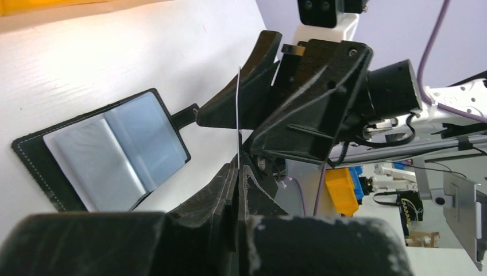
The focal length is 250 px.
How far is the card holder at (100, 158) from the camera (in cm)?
24.8
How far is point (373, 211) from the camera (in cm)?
264.2
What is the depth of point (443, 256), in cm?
224.2
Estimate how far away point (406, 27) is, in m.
0.598
